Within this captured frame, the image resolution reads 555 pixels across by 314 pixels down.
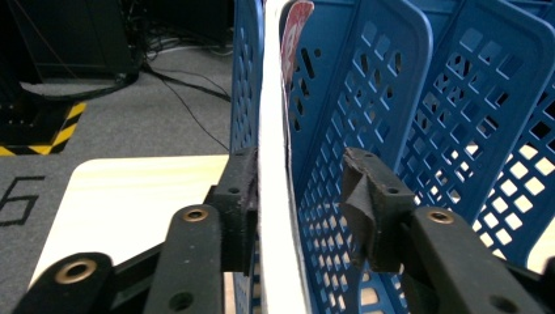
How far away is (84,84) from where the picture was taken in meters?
1.410

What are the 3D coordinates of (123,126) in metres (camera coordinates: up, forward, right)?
(0.139, 1.263, -0.687)

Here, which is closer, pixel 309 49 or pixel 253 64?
pixel 253 64

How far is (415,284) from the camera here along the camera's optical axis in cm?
6.8

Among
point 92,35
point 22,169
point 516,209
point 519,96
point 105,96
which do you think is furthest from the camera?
point 105,96

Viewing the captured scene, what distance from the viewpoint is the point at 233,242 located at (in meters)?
0.075

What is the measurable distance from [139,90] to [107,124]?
0.277m

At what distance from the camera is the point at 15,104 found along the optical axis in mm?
1141

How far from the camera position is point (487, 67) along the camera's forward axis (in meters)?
0.191

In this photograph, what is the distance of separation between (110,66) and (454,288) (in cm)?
165.3

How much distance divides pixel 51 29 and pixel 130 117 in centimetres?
48.6

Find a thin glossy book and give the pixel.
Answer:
[275, 196]

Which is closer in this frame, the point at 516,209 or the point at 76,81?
the point at 516,209

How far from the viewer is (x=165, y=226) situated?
1.108 feet

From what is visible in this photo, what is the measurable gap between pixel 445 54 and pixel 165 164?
35.3 centimetres

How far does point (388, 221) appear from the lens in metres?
0.078

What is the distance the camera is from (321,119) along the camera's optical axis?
0.845ft

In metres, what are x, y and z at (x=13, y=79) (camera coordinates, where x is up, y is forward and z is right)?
(0.312, 1.125, -1.052)

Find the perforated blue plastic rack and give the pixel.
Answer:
(419, 98)
